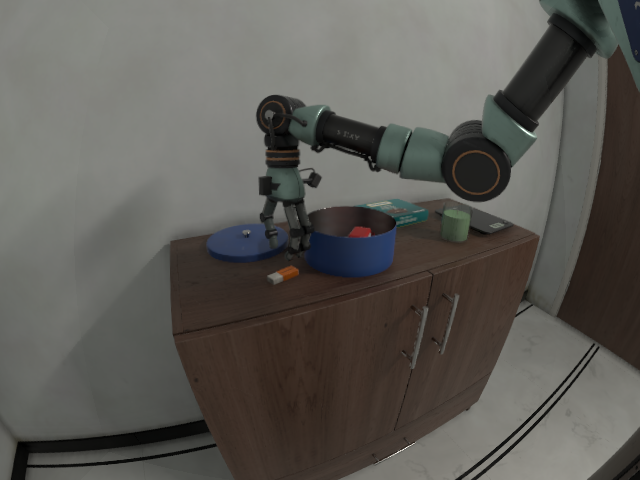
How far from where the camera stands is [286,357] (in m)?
0.521

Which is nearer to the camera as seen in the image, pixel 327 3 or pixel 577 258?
pixel 327 3

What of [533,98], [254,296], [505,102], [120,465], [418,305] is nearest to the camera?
[533,98]

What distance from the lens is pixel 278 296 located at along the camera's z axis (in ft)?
1.772

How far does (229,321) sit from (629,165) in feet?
6.688

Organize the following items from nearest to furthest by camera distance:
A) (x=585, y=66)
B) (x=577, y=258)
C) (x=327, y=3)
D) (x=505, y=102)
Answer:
(x=505, y=102) → (x=327, y=3) → (x=585, y=66) → (x=577, y=258)

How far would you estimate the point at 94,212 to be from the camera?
658 millimetres

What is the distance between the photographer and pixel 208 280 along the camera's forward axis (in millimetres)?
586

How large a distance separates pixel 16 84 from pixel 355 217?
950mm

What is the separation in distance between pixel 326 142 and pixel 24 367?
118.7 cm

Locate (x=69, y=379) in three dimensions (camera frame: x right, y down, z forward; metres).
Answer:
(-0.858, 0.478, 0.753)

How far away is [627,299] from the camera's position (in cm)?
118.8

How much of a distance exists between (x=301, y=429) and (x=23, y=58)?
1135mm

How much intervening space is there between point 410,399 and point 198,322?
64.7 cm

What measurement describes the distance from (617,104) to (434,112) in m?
1.301

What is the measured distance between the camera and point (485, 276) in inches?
28.22

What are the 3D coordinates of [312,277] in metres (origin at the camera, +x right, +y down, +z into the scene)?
(-0.015, 0.073, 0.602)

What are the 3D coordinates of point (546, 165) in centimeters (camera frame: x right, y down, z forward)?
(133.8, -44.0, 147.5)

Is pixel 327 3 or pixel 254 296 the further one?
pixel 327 3

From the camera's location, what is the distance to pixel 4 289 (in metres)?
0.575

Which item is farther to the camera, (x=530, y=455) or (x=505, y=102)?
(x=530, y=455)

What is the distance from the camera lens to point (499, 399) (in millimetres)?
1183

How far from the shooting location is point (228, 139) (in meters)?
0.753
